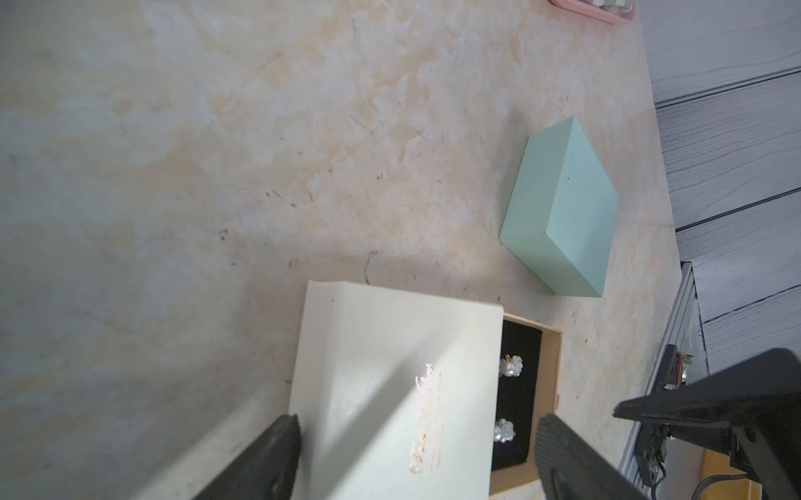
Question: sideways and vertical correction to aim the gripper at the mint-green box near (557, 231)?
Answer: Right 9.4 centimetres and up 2.5 centimetres

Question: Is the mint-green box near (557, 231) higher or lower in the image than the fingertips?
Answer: Higher

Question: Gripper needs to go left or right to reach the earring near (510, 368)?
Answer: Right

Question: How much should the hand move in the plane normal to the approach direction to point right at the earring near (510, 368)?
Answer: Right 5.8 centimetres and down 3.7 centimetres

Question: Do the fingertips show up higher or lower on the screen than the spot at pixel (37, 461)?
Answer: Higher

